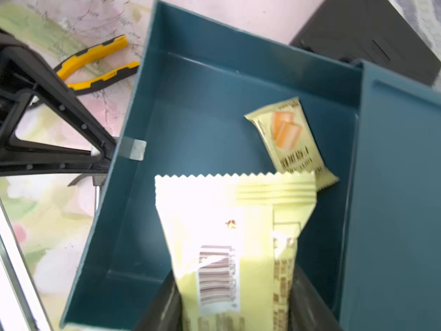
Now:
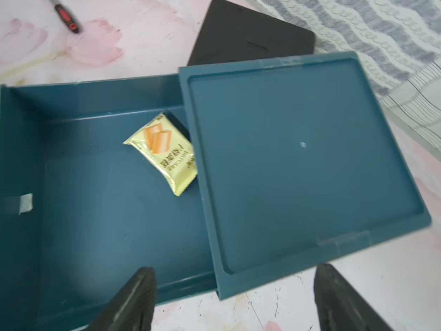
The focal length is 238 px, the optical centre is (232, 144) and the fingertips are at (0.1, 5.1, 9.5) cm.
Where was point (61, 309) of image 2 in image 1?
[133, 270]
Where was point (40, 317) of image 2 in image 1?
[111, 269]
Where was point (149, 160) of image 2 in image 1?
[269, 151]
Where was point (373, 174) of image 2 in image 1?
out of view
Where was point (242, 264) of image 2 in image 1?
out of view
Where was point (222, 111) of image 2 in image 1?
[391, 141]
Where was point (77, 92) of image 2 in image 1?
[215, 33]
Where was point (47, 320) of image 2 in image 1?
[117, 276]
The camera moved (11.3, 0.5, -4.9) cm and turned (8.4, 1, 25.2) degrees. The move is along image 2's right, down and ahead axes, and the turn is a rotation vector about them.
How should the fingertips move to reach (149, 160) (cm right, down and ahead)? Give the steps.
In image 1: (269, 151)
Lens distortion: small
Without the rotation = (269, 151) rotated by (-8.4, -1, -25.2) degrees = (272, 169)
Shift in x = 272 − 149 = 123 px
Pixels from centre = 272 − 232 = 40 px
Depth = (focal length × move right − pixels from centre × move ahead) ÷ shift = (238 × 11.3 − 40 × (-4.9)) ÷ 123 = (2689.4 − (-196)) ÷ 123 = 2885.4 ÷ 123 = 23.5 cm
Right of the camera ≈ -8.2 cm
Down from the camera ≈ 1.4 cm
From the fingertips = (right, down, depth) − fingertips = (-8.2, 1.4, 23.5) − (0.1, 5.1, 9.5) = (-8.3, -3.7, 14.0) cm
Is that point where the fingertips would close? no
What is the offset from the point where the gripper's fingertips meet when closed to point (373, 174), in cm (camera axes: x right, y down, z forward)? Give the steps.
In image 1: out of view, so can't triangulate
Depth ≈ 22.1 cm
Right of the camera ≈ 13.1 cm
Down from the camera ≈ 2.6 cm
From the fingertips = (right, down, depth) − fingertips = (13.1, 2.6, 22.1) − (0.1, 5.1, 9.5) = (13.0, -2.5, 12.6) cm
Is that point where the fingertips would close? no
